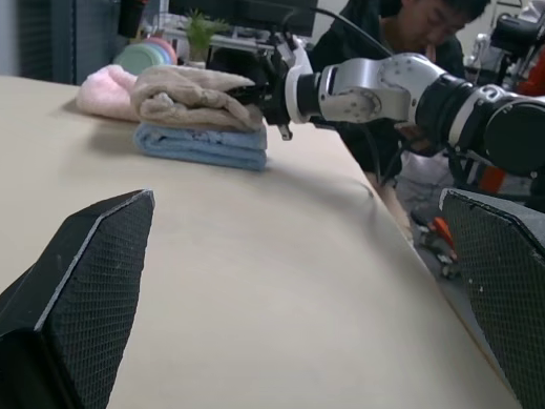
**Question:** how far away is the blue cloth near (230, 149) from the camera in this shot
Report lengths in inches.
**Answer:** Around 18.8 inches

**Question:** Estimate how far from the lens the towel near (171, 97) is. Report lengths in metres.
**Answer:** Around 0.464 metres

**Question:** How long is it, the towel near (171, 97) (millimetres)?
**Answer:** Around 120 millimetres

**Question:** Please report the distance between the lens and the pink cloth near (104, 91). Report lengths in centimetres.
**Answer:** Around 58.1 centimetres

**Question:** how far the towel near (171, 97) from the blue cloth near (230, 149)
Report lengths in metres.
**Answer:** Around 0.088 metres

